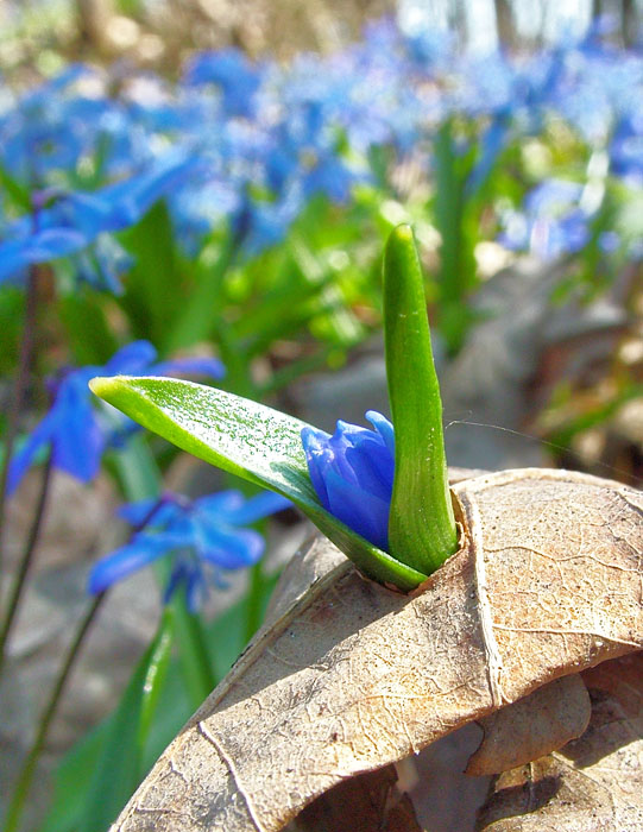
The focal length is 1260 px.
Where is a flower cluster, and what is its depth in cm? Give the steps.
Position in the image: (189, 539)
Opposite edges: (92, 569), (289, 505)
Size in the image = √((289 - 92)² + (569 - 505)²) = 207 px
Physical size ≈ 2.6 cm
Depth = focal length × physical size / size in the image = 1260 × 2.6 / 207 = 15.8 cm
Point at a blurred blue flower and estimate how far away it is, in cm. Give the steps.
Position in the image: (93, 422)
Opposite edges: (7, 481), (212, 358)
Size in the image = √((212 - 7)² + (481 - 358)²) = 239 px
Physical size ≈ 2.9 cm
Depth = focal length × physical size / size in the image = 1260 × 2.9 / 239 = 15.3 cm
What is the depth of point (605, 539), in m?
0.09
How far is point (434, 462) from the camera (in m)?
0.09
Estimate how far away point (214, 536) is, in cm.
15.4
